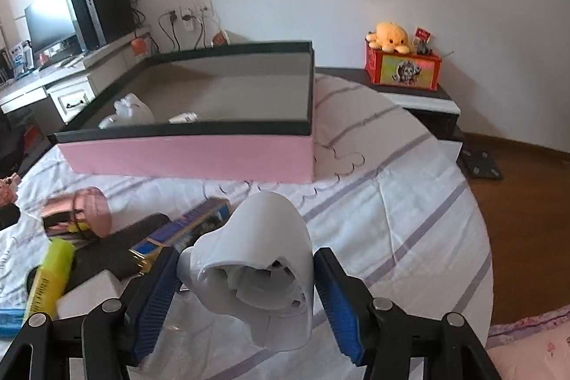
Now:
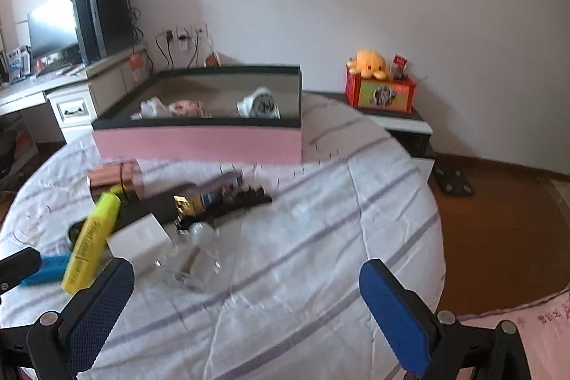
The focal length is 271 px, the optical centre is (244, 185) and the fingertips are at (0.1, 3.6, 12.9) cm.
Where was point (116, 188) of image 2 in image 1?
[71, 225]
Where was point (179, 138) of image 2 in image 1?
[155, 150]
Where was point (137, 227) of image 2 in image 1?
[89, 289]
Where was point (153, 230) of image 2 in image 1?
[104, 296]
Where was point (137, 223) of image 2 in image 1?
[89, 283]
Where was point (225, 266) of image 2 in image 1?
[196, 349]
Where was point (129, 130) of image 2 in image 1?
[97, 143]
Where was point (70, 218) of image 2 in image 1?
[34, 257]
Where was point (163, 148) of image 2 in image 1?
[137, 162]
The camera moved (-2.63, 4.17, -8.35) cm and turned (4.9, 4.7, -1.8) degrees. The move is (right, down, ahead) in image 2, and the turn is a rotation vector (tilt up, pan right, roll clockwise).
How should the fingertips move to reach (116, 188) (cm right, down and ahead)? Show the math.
Match in image 1: (71, 225)
Lens distortion: too large to triangulate
Estimated depth ≈ 25.1 cm
Right of the camera ≈ -12.8 cm
Down from the camera ≈ 0.3 cm
From the fingertips = (right, down, depth) − fingertips = (-12.8, 0.3, 25.1) − (0.1, 3.6, 12.9) = (-12.9, -3.3, 12.2) cm
Is that point where the fingertips would close? no
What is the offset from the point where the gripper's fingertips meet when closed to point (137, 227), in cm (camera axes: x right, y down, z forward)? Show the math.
Match in image 1: (89, 289)
Lens distortion: too large to triangulate
Estimated depth ≈ 21.8 cm
Right of the camera ≈ -9.2 cm
Down from the camera ≈ 3.7 cm
From the fingertips = (right, down, depth) − fingertips = (-9.2, 3.7, 21.8) − (0.1, 3.6, 12.9) = (-9.3, 0.1, 8.9) cm
Is that point where the fingertips would close? no
